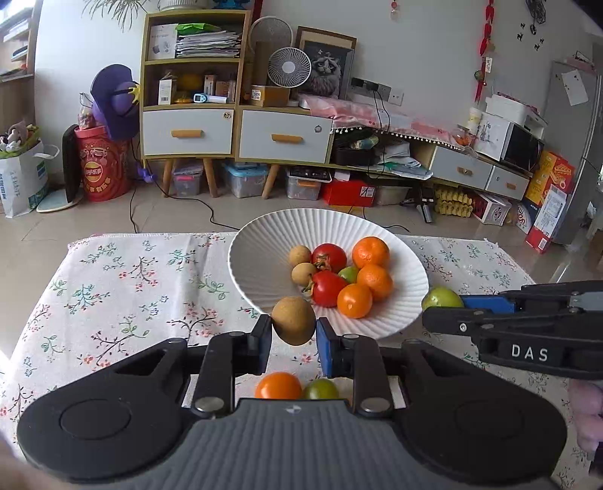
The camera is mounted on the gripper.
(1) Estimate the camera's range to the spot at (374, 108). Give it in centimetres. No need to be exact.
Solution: The spot at (374, 108) lies at roughly 108cm from the camera.
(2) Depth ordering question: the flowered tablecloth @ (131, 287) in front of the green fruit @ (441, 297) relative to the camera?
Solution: No.
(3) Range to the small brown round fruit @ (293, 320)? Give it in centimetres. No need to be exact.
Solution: Seen from the camera, the small brown round fruit @ (293, 320) lies at a depth of 14cm.
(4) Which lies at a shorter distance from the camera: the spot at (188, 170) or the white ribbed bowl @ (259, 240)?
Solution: In the depth comparison of the spot at (188, 170) and the white ribbed bowl @ (259, 240), the closer one is the white ribbed bowl @ (259, 240).
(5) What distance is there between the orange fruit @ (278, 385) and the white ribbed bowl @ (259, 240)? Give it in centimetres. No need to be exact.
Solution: The straight-line distance between the orange fruit @ (278, 385) and the white ribbed bowl @ (259, 240) is 17cm.
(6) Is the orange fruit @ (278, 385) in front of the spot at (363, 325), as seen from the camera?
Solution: Yes.
